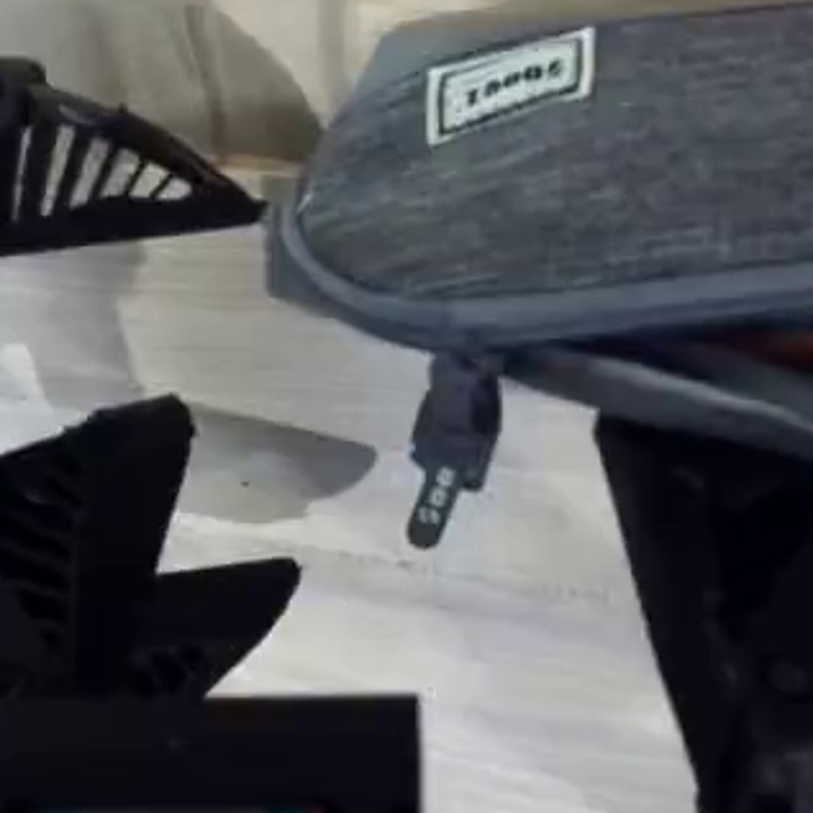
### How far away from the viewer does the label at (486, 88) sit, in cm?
19.7 centimetres.

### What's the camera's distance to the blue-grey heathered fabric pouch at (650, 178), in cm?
16.4 centimetres from the camera.

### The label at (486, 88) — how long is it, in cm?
Around 3.6 centimetres long.

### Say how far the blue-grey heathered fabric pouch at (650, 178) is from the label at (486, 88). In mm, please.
~48 millimetres

